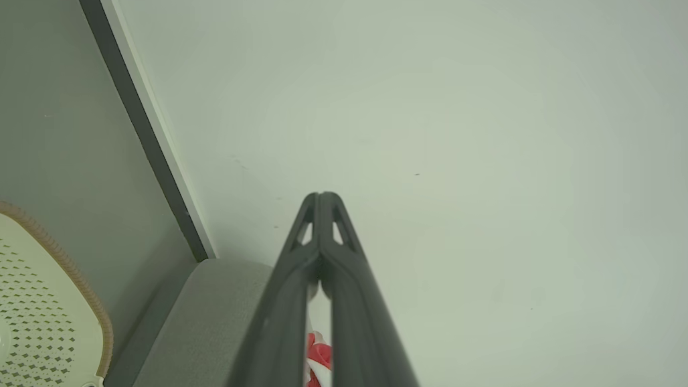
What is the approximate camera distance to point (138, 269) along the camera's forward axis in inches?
26.99

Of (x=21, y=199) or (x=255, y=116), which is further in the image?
(x=255, y=116)

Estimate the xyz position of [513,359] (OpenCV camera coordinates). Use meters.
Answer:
(0.507, 0.498, 0.996)

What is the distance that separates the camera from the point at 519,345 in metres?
0.957

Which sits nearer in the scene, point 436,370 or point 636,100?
point 636,100

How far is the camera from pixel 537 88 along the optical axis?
0.600 metres

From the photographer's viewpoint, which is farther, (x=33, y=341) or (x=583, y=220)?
(x=583, y=220)

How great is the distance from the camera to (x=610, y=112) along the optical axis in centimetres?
61.9

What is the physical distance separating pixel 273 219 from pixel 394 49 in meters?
0.454

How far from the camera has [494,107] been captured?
621mm

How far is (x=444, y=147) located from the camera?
0.667m

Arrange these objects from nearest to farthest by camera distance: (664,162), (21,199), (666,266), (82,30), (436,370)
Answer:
(21,199) < (82,30) < (664,162) < (666,266) < (436,370)

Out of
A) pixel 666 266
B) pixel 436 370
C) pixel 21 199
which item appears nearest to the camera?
pixel 21 199

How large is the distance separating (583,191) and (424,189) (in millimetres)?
325

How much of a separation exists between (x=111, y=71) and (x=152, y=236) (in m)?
0.373

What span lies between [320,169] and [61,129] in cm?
47.6

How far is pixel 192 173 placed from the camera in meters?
0.704

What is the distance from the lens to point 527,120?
633 millimetres

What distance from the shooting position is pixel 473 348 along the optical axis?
96.6 centimetres

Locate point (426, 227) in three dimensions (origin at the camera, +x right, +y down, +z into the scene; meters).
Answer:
(0.192, 0.079, 0.776)

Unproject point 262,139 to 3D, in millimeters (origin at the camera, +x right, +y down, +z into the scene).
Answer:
(-167, -111, 658)

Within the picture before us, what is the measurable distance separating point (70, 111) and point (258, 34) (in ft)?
1.179

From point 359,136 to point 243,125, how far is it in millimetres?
233
